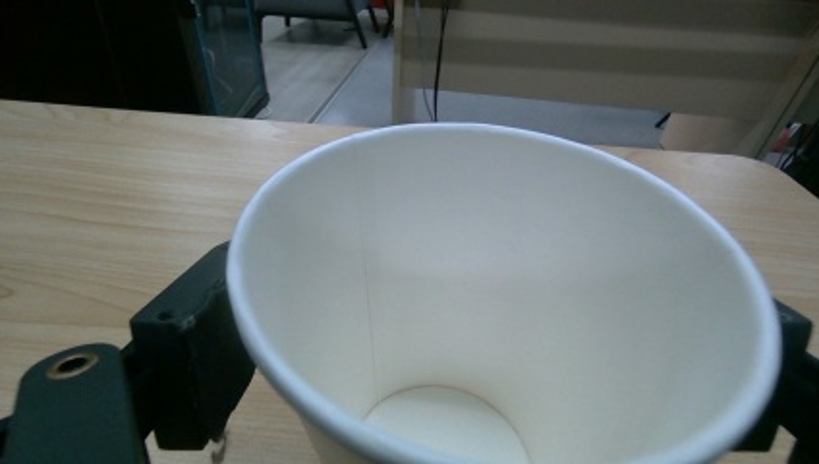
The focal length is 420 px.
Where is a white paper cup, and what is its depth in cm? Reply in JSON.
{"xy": [503, 290], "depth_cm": 9.8}
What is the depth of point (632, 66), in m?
1.256
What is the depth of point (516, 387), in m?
0.106
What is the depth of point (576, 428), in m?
0.085
